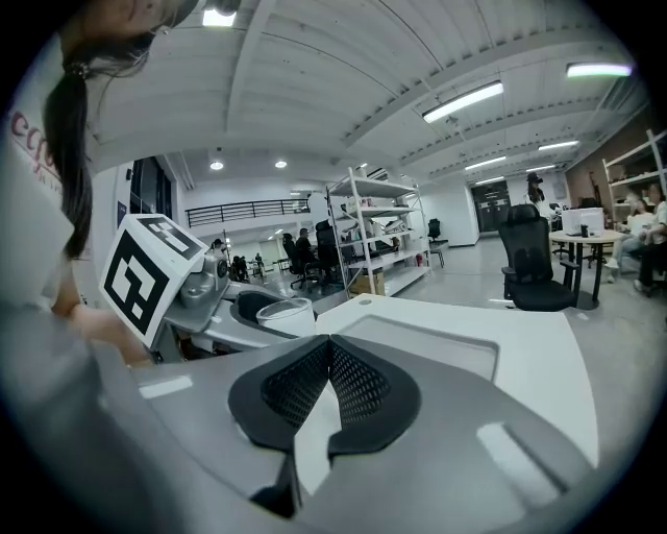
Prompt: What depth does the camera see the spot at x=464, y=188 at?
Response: 13.3ft

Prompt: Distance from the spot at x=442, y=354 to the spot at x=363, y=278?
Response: 5.6ft

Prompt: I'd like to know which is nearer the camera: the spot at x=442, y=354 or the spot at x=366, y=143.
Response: the spot at x=442, y=354

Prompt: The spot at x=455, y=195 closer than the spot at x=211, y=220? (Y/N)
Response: Y

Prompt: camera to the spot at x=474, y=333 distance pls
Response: 0.8ft

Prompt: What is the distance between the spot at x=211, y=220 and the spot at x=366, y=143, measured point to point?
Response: 20.8ft

